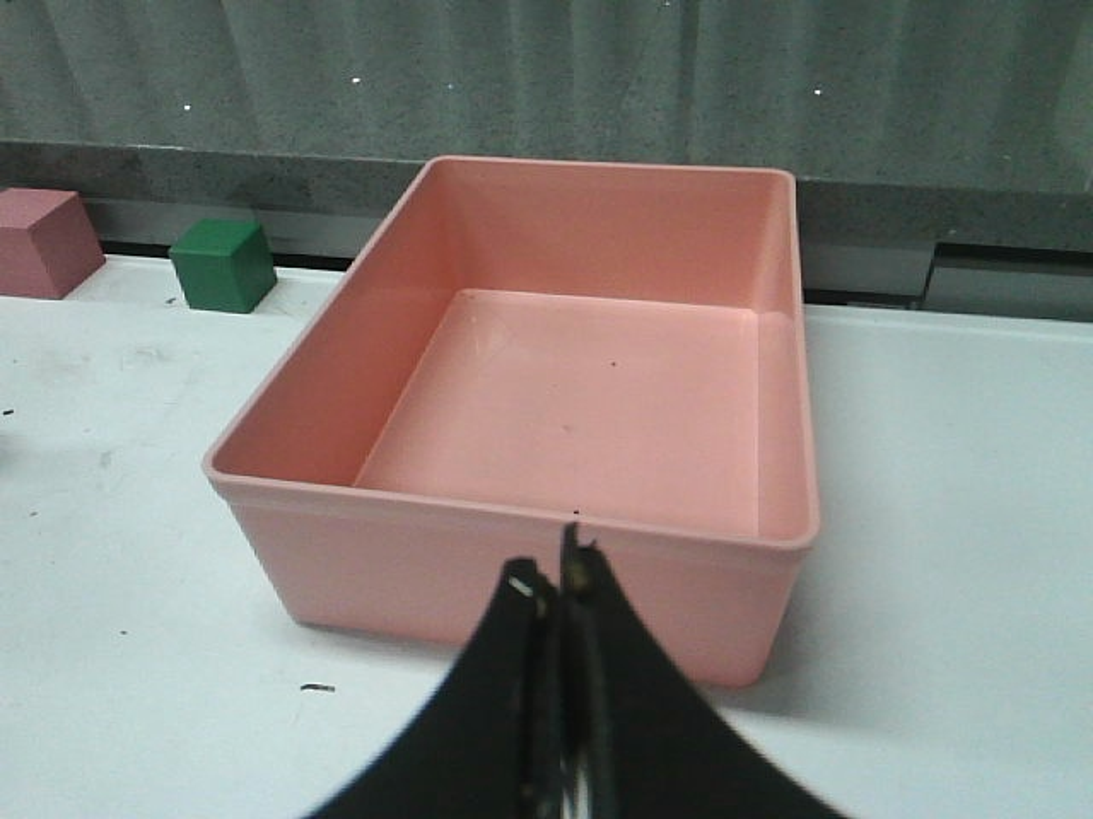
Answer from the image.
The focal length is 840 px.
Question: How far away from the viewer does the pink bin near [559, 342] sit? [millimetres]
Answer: Its depth is about 569mm.

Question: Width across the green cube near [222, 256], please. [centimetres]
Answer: About 6.4cm, judging by the image.

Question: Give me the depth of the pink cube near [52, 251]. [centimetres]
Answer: I'd estimate 62.9cm.

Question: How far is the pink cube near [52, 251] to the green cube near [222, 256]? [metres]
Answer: Somewhere around 0.146m.

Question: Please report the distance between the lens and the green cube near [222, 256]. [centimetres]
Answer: Maybe 58.9cm.

